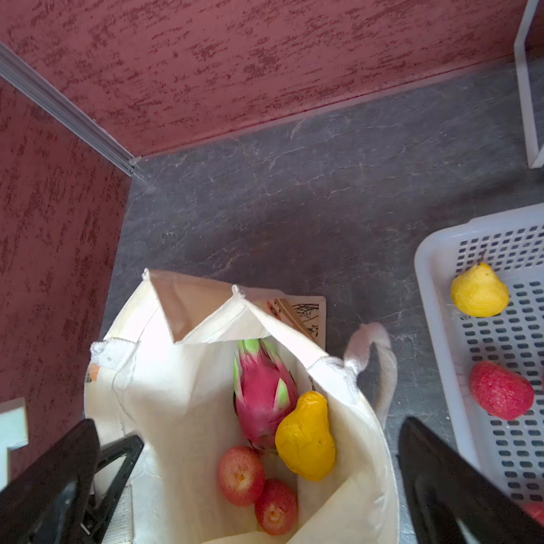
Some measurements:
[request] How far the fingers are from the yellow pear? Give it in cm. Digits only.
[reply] 29
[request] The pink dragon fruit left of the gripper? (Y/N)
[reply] N
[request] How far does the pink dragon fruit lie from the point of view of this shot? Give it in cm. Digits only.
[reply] 39
